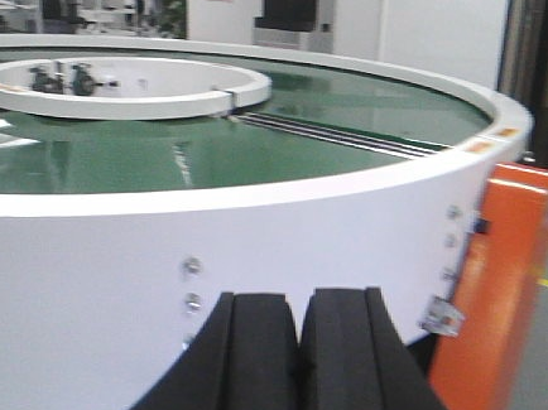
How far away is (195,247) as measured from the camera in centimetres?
61.1

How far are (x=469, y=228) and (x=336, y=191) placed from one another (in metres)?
0.268

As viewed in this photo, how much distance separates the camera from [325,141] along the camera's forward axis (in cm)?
103.4

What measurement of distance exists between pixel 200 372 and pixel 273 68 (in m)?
1.832

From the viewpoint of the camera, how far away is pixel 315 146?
100.4 cm

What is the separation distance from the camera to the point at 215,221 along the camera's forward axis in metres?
0.607

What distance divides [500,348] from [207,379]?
775mm

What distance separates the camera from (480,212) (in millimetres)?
852

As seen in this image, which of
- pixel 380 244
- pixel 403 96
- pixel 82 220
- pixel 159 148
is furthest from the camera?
pixel 403 96

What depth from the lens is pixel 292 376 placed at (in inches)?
3.87

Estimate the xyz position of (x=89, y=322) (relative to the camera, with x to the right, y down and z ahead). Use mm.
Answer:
(-175, 111, 607)

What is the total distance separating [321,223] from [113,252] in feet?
0.698

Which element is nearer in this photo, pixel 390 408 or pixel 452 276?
pixel 390 408

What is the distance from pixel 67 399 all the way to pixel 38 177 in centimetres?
29.3

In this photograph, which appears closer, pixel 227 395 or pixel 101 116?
pixel 227 395

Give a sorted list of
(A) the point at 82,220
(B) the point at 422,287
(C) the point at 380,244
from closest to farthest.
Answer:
(A) the point at 82,220, (C) the point at 380,244, (B) the point at 422,287

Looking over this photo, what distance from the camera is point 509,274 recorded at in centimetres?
81.4

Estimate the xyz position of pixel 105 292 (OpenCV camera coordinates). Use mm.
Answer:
(-159, 82, 601)

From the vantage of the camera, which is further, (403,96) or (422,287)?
(403,96)

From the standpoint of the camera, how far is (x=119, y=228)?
0.584 m

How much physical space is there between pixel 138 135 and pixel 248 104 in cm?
31.4

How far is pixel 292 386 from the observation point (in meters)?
0.096

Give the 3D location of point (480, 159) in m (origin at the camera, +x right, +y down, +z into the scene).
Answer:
(0.282, -0.062, 0.834)
